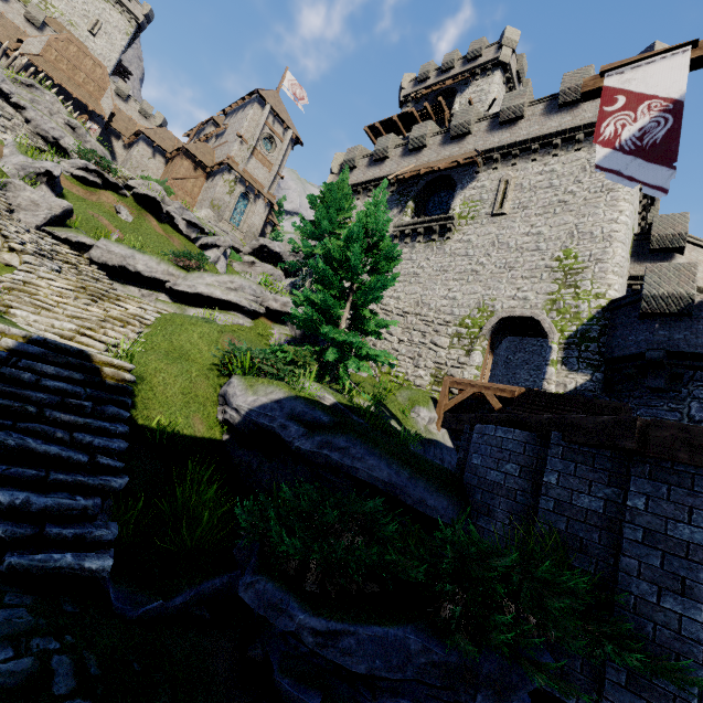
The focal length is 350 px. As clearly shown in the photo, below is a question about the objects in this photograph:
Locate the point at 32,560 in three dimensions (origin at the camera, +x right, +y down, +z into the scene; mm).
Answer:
(-2997, 1961, 3316)

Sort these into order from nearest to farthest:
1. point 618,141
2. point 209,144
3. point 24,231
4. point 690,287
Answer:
point 618,141, point 690,287, point 24,231, point 209,144

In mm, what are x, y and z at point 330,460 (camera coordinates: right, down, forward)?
(-392, 2040, 6588)

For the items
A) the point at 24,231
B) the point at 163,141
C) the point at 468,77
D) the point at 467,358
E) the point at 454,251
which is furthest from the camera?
the point at 163,141

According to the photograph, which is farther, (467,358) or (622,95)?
(467,358)

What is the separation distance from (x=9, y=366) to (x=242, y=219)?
119 ft

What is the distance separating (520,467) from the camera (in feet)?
18.8

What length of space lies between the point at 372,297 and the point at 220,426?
19.6ft

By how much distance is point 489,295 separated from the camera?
698 inches

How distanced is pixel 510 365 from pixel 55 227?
1336 inches

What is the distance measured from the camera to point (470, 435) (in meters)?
7.88

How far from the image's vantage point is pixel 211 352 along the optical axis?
10.0 metres

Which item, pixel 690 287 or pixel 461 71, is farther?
pixel 461 71

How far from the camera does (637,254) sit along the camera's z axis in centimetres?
1839

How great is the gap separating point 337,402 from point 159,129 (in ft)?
137

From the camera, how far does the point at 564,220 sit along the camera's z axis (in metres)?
16.8

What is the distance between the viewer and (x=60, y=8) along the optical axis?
144 ft

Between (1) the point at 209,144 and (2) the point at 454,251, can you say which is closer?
(2) the point at 454,251

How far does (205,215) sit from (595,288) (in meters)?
32.3

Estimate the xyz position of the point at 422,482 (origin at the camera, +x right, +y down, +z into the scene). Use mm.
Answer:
(1255, 2337, 6282)

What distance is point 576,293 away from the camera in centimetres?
1541

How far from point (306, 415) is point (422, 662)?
4.60 meters

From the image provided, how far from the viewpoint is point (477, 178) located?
20734mm
